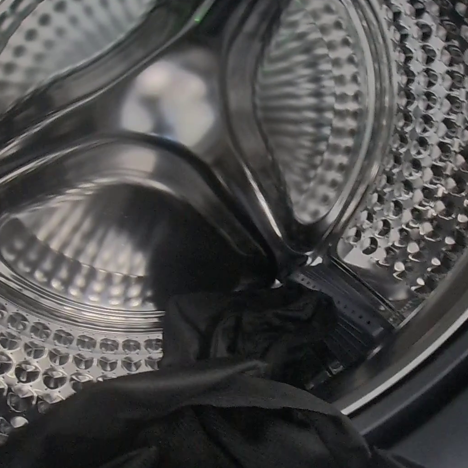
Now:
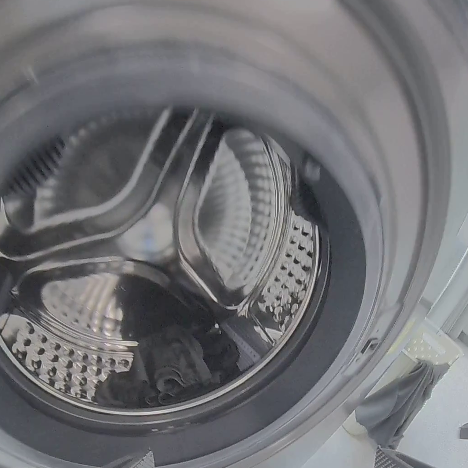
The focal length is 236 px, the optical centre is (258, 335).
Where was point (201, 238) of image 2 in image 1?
[263, 118]
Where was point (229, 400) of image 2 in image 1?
[377, 426]
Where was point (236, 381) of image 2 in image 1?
[387, 380]
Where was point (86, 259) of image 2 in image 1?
[62, 161]
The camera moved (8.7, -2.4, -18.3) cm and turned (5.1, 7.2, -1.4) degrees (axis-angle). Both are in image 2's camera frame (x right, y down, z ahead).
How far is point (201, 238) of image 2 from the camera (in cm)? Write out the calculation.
In image 1: (263, 118)
Lens distortion: too large to triangulate
Depth by eye ≈ 37.6 cm
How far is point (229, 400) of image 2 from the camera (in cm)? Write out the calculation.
In image 1: (377, 426)
Lens distortion: too large to triangulate
Depth by eye ≈ 30.1 cm
